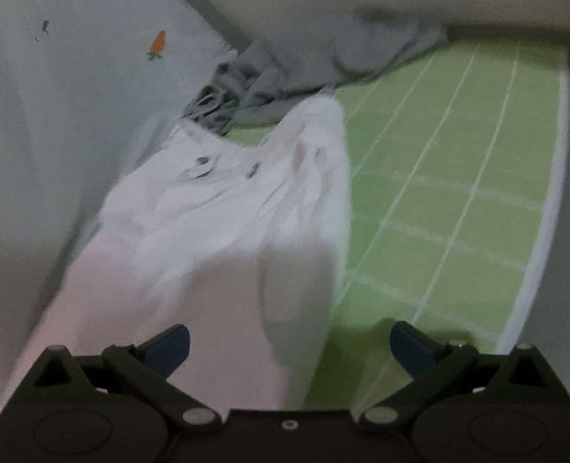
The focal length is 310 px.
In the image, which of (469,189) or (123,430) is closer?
(123,430)

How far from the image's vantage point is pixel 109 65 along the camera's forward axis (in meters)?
0.495

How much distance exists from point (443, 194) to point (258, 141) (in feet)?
0.771

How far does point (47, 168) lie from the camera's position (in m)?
0.461

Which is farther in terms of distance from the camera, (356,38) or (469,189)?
(356,38)

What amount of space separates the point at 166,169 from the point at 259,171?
206 mm

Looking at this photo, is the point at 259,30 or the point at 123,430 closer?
the point at 123,430

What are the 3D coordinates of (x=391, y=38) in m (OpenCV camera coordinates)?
(0.124, -0.231, 0.299)

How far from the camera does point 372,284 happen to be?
0.563 feet

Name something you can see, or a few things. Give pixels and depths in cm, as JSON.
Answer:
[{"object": "crumpled grey garment", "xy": [286, 76], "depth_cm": 37.3}]

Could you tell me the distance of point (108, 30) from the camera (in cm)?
45.8

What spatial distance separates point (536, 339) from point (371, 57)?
1.042ft

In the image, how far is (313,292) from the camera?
6.57 inches

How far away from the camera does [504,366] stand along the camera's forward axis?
0.062m

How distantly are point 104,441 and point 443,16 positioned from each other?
1.606 ft

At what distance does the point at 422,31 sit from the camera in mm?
282

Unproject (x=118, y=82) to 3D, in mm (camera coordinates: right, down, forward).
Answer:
(-345, -315, 523)

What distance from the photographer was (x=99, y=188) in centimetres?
55.1
